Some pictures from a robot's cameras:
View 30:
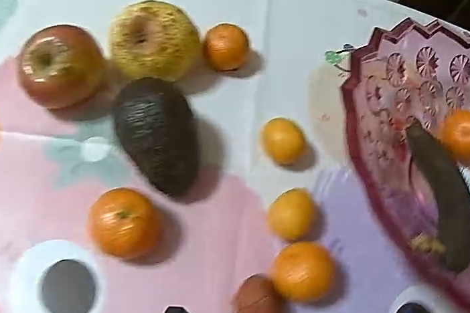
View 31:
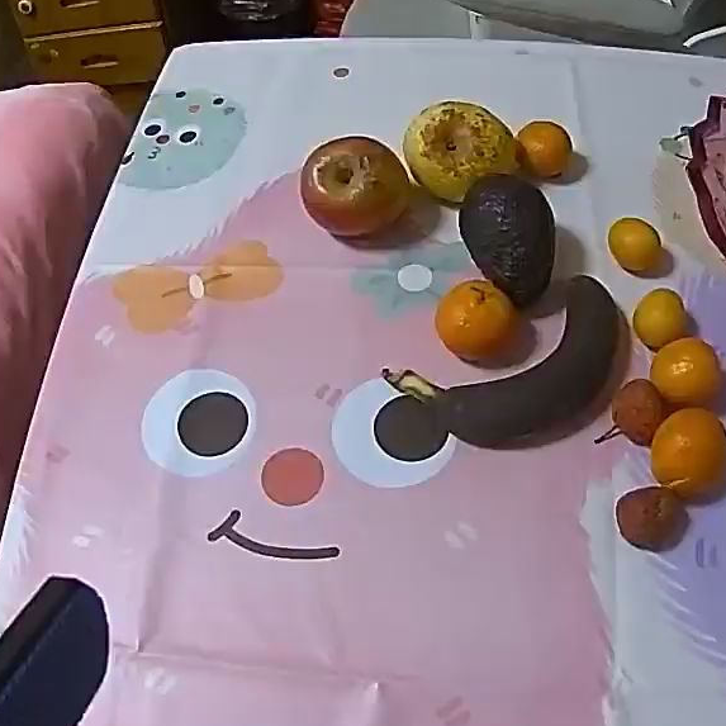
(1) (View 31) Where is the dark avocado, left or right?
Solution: right
